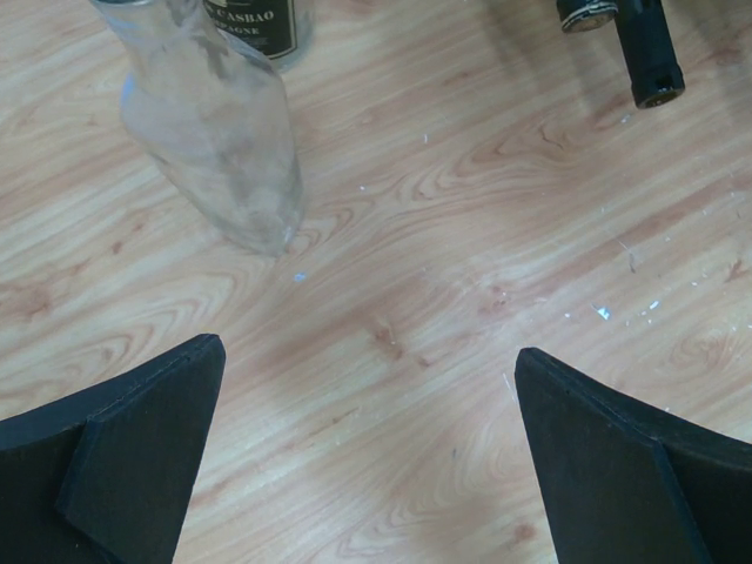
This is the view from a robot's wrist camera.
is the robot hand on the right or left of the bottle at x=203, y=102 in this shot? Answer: Right
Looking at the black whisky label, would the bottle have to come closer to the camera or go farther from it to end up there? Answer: Farther
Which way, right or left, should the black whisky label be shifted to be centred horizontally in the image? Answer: Right
